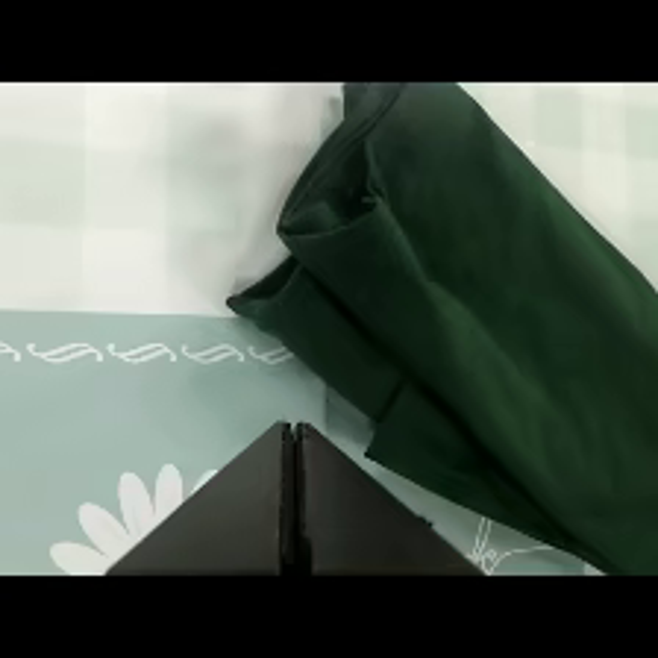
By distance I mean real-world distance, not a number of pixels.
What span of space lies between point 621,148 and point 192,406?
330 millimetres

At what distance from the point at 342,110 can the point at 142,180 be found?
119mm

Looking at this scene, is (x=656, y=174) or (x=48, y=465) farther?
(x=656, y=174)

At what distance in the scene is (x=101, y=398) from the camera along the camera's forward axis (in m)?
0.32

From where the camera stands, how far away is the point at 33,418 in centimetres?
30.7

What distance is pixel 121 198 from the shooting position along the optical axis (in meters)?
0.33

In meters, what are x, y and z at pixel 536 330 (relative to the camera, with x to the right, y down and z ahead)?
(0.126, -0.005, 0.387)

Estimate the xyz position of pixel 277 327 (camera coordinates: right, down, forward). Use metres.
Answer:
(-0.014, -0.006, 0.345)

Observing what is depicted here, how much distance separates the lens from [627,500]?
1.326ft

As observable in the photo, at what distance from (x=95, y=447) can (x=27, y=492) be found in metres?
0.03

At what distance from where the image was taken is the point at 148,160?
338mm

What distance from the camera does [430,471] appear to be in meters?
0.37

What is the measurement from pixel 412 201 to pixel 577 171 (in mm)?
150

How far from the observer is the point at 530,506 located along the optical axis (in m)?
0.39

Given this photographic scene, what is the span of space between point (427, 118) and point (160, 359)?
0.18 metres

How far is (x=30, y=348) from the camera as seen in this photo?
30.9cm

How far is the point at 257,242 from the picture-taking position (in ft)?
1.17

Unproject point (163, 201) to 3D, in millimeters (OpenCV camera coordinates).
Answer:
(-69, -67, 339)

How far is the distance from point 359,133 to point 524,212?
0.330ft

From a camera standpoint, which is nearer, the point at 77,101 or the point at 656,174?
the point at 77,101
